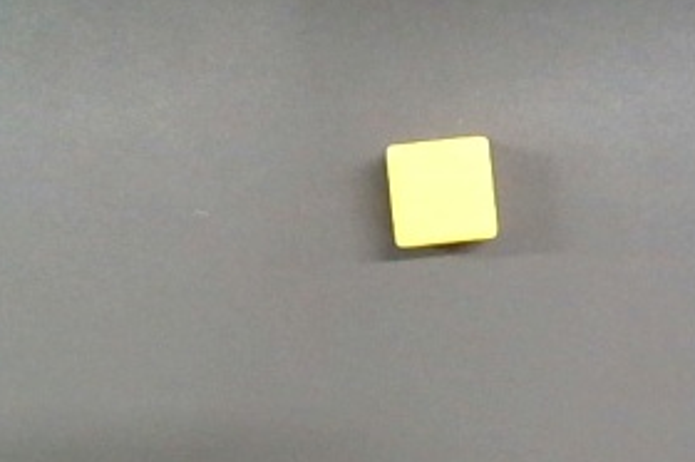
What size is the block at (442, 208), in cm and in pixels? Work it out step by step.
Physical span ≈ 5.2 cm
Edges: (436, 141), (446, 249)
Apparent span = √((446 − 436)² + (249 − 141)²) = 108 px
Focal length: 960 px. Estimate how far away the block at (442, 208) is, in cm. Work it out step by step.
Distance from the camera = focal length × physical span ÷ apparent span = 960 × 5.2 ÷ 108 = 46.2 cm
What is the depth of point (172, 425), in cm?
53.8
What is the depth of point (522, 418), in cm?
53.6
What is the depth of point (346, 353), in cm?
53.0
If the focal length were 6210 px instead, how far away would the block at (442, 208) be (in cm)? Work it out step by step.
Distance from the camera = focal length × physical span ÷ apparent span = 6210 × 5.2 ÷ 108 = 299.0 cm
